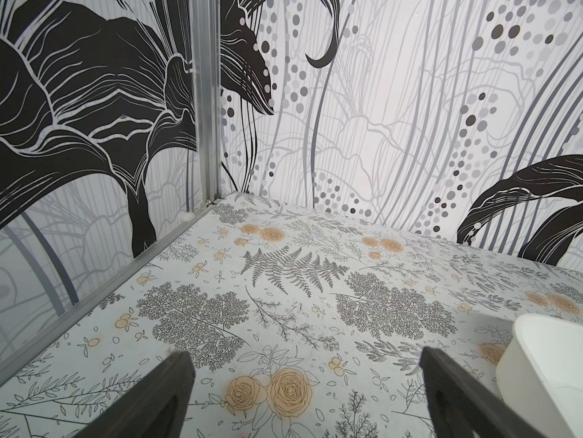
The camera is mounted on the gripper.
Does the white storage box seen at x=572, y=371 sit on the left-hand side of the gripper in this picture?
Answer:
no
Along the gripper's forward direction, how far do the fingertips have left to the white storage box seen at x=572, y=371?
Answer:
9.8 cm
